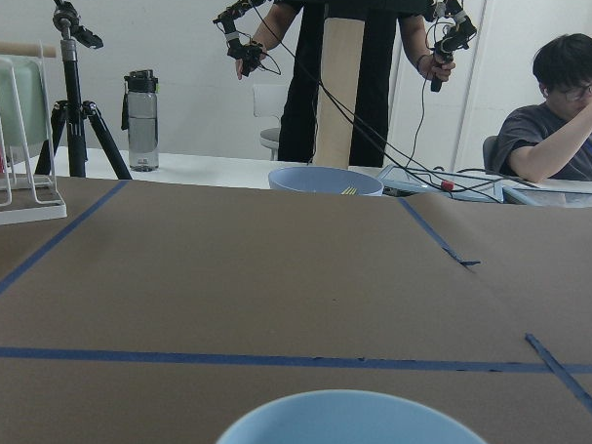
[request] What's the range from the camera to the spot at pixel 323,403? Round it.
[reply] The distance between the lens and the spot at pixel 323,403 is 17 centimeters.
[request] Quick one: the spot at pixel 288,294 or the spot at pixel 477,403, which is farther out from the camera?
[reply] For the spot at pixel 477,403 versus the spot at pixel 288,294, the deeper object is the spot at pixel 288,294.
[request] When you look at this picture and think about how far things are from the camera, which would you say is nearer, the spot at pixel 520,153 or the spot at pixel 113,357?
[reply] Out of the spot at pixel 520,153 and the spot at pixel 113,357, closest to the camera is the spot at pixel 113,357.
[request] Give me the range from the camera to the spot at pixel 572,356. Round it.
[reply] From the lens, the spot at pixel 572,356 is about 33 centimeters away.
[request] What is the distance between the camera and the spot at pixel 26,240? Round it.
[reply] The distance between the lens and the spot at pixel 26,240 is 44 centimeters.
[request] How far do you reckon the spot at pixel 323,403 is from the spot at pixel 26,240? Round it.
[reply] In the real scene, the spot at pixel 323,403 and the spot at pixel 26,240 are separated by 38 centimeters, point to point.
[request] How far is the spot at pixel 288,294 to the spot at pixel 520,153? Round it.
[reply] The spot at pixel 288,294 and the spot at pixel 520,153 sit about 126 centimeters from each other.
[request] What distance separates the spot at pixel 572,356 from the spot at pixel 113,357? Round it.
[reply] The spot at pixel 572,356 and the spot at pixel 113,357 sit about 32 centimeters from each other.
